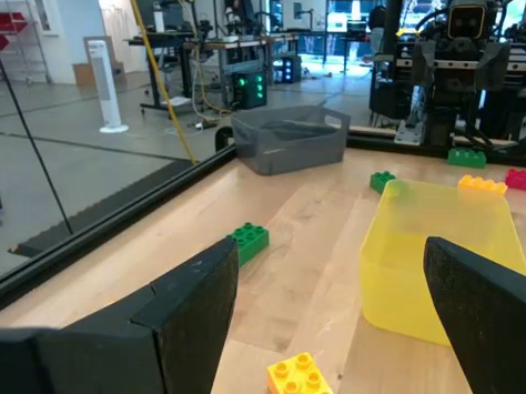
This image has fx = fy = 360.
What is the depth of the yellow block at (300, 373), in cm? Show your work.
Physical span ~ 3.5 cm
Edge pixels: (267, 373), (321, 373)
Span in pixels = 321 - 267 = 54 px
Depth = focal length * physical span / span in pixels = 360 * 3.5 / 54 = 23.3 cm
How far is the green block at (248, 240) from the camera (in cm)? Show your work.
Physical span ~ 3.4 cm
Edge pixels: (239, 228), (257, 253)
Span in pixels = sqrt((257 - 239)**2 + (253 - 228)**2) = 31 px
Depth = focal length * physical span / span in pixels = 360 * 3.4 / 31 = 39.5 cm
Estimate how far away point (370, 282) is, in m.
0.275
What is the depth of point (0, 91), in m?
4.765
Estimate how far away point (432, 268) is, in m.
0.103
